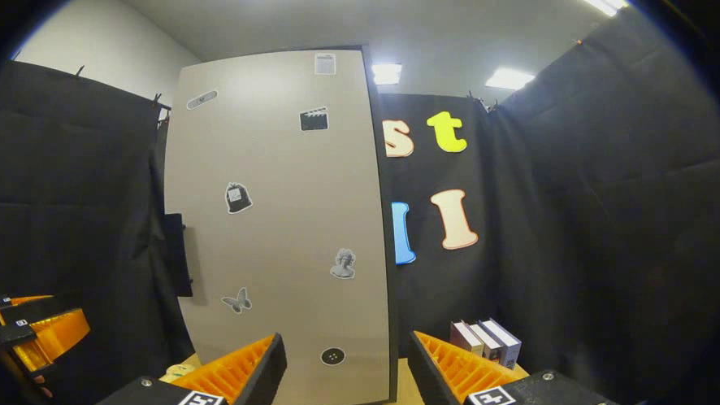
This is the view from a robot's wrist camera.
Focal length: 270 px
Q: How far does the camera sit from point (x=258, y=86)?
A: 31.5 cm
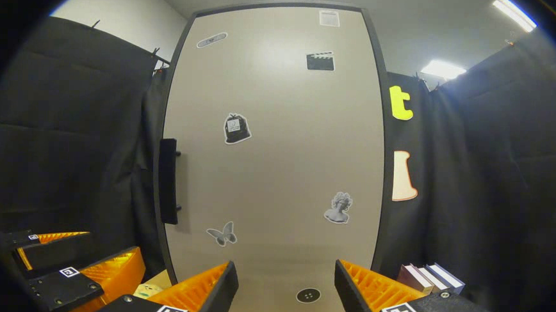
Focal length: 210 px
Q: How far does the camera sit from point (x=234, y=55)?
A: 30.7 cm
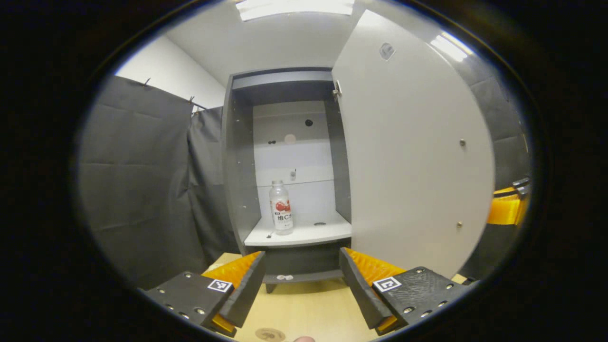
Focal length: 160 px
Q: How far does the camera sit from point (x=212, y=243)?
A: 113.2 cm
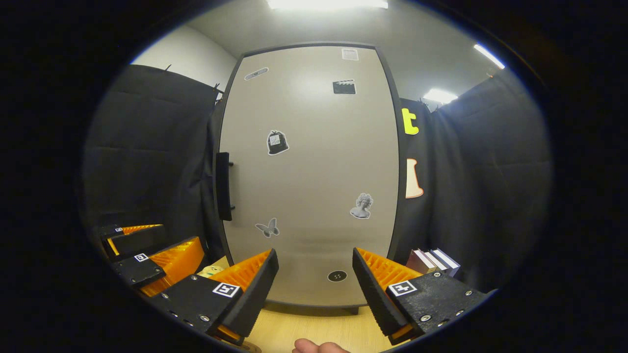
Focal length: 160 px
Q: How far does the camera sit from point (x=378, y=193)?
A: 25.2 cm
